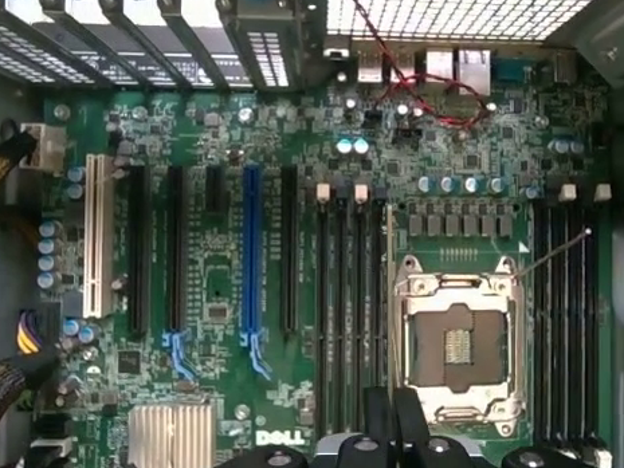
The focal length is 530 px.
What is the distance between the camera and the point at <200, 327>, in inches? 11.8
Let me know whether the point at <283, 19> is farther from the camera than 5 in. Yes
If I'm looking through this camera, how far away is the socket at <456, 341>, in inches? 11.7
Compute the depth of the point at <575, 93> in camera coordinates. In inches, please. 11.6
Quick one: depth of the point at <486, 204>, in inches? 11.7
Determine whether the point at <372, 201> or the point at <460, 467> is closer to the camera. point at <460, 467>
